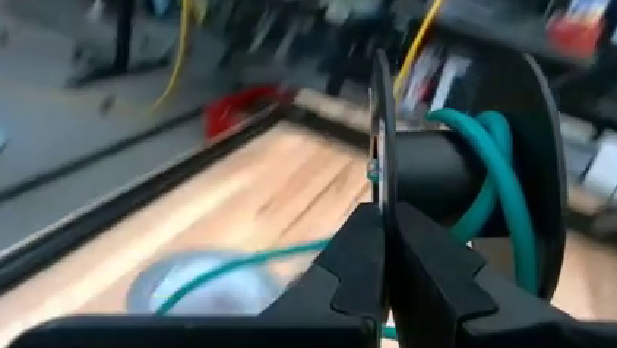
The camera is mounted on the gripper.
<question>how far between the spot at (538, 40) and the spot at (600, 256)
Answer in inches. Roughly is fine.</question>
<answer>The distance is about 22 in.</answer>
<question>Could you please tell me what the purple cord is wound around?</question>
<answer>The cord is actually green rather than purple, and it is wound around a black spool.</answer>
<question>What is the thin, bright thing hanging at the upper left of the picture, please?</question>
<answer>A yellow cable or cord</answer>
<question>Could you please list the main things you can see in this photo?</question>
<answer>I can see a black spool with green cord, black gripper fingers, a wooden surface with a dark edge, a round greyish object, a red object and a yellow cable.</answer>
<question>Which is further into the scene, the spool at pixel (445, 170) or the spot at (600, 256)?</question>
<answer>I'd go with the spot at (600, 256).</answer>
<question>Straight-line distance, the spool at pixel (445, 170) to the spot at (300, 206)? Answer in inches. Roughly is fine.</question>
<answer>19 in or so.</answer>
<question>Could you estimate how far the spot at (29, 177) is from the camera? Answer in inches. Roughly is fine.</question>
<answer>The camera is 74 in from the spot at (29, 177).</answer>
